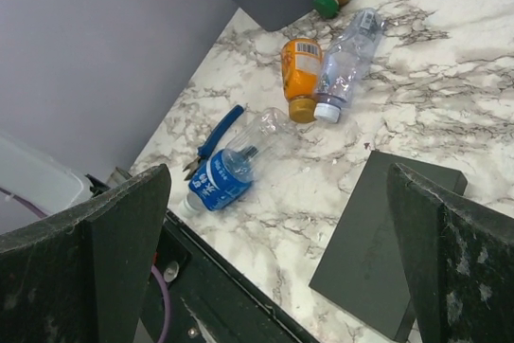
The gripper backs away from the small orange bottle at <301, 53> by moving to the left.
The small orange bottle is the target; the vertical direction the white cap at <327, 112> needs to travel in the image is up.
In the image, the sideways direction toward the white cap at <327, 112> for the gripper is right.
